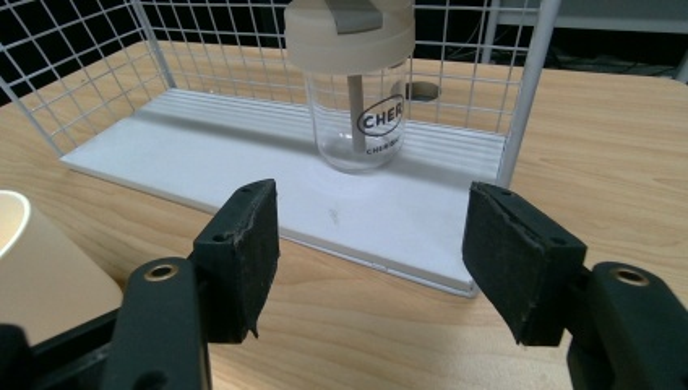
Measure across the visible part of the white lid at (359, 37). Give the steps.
Physical size ≈ 7.8 cm
Edge pixels: (286, 37), (414, 37)
Apparent size = 414 - 286 = 128 px
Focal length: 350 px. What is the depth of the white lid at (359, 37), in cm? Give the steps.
Distance from the camera = focal length × physical size / apparent size = 350 × 7.8 / 128 = 21.3 cm
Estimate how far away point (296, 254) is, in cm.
24.5
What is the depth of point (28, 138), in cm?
41.6
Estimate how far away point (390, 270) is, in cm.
22.2
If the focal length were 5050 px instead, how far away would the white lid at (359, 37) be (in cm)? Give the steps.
Distance from the camera = focal length × physical size / apparent size = 5050 × 7.8 / 128 = 307.7 cm
